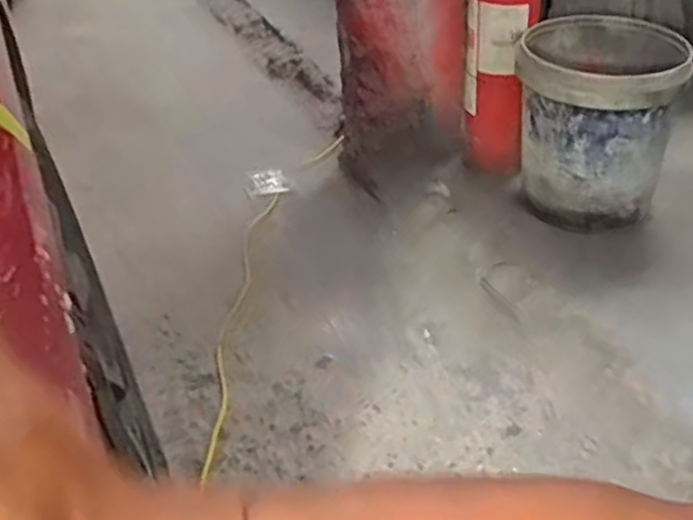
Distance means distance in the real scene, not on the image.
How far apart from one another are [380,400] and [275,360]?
202 mm

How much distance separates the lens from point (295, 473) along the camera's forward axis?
3.323ft

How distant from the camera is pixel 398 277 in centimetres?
133.8

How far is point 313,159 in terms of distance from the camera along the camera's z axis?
1758 mm

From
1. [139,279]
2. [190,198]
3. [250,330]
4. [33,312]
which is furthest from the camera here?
[190,198]

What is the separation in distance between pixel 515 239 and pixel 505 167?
228 mm

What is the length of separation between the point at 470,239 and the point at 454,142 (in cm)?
27.2

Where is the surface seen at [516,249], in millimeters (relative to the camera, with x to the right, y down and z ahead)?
(315, -19, 1272)

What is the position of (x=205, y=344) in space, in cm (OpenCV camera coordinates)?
(-23.1, 14.0, 126.2)

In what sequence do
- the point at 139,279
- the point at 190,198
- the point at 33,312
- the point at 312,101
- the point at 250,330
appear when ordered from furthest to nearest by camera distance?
the point at 312,101 > the point at 190,198 > the point at 139,279 > the point at 250,330 > the point at 33,312

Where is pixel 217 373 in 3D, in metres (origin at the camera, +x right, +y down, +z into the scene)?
(-0.200, 0.182, 1.198)

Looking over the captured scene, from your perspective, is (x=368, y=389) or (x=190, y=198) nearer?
(x=368, y=389)

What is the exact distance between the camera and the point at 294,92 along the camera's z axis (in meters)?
2.15

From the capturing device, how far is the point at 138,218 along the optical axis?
158.6 cm

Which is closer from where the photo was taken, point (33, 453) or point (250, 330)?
point (33, 453)

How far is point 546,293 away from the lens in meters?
1.17

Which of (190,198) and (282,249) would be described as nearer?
(282,249)

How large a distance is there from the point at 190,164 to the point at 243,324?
65.2 centimetres

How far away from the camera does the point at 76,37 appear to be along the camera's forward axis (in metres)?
2.36

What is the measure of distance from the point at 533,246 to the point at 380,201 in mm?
382

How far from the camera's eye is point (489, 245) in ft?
4.26

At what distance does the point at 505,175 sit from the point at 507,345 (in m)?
0.47

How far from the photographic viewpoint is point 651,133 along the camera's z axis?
3.786ft
